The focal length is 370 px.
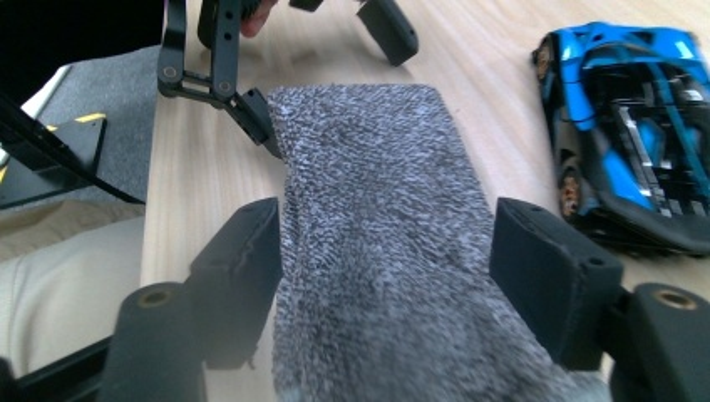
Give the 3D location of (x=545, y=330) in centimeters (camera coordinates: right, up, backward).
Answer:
(4.1, -2.8, -7.7)

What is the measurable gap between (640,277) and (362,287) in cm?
10.9

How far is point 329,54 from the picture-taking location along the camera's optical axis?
0.246 meters

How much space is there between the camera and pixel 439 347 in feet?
0.369

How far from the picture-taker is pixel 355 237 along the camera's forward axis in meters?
0.152

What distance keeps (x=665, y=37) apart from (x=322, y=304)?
0.671 ft

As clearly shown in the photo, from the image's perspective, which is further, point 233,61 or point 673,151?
point 233,61

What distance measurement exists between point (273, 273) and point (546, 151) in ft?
0.500

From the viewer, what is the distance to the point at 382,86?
19.8cm

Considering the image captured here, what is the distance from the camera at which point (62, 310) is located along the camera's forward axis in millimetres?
243

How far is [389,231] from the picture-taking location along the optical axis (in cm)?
15.4

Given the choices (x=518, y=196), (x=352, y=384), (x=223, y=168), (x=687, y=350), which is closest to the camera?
(x=687, y=350)

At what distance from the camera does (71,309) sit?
245 mm

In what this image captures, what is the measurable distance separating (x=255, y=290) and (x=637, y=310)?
7.1cm

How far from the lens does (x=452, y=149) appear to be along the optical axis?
0.588ft

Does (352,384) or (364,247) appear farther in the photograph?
(364,247)

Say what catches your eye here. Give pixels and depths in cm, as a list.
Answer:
- car (637, 136): 14.2 cm
- cloth (377, 208): 16.3 cm

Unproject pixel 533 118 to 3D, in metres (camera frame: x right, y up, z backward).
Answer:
(0.095, 0.044, -0.192)
